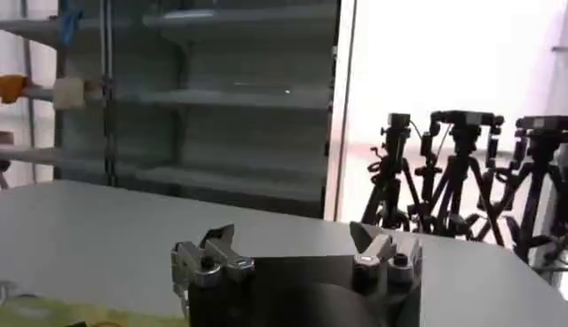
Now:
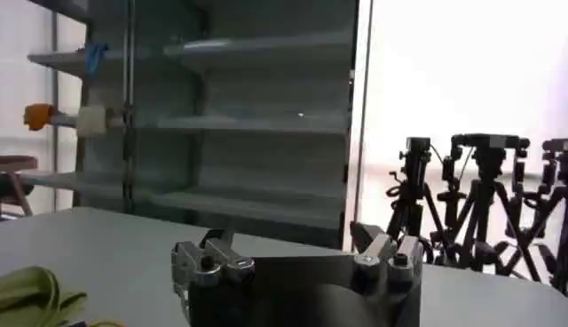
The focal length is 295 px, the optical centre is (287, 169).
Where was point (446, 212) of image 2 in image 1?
[423, 186]
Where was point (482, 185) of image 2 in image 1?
[457, 160]
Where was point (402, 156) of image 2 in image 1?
[383, 132]
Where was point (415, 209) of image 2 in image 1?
[394, 183]
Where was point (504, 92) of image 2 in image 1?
[484, 71]
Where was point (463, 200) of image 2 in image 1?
[439, 175]
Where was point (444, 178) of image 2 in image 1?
[422, 153]
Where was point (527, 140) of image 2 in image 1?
[502, 118]
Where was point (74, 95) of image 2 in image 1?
[49, 66]
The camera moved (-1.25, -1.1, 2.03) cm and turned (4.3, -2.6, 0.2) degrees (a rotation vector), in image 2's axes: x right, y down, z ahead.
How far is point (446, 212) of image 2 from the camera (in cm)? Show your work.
Match in image 1: (423, 186)
Lens distortion: small
Corrected for the turn = (423, 186) rotated by (-4.3, 2.6, -0.2) degrees = (441, 208)
Disparity in x = 441 - 446 = -5 px, too small to triangulate
Depth: about 111.8 cm
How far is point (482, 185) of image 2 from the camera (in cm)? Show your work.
Match in image 1: (457, 160)
Lens distortion: small
Corrected for the turn = (457, 160) rotated by (-4.3, 2.6, -0.2) degrees = (475, 182)
Disparity in x = 475 - 482 = -7 px, too small to triangulate
Depth: about 111.6 cm
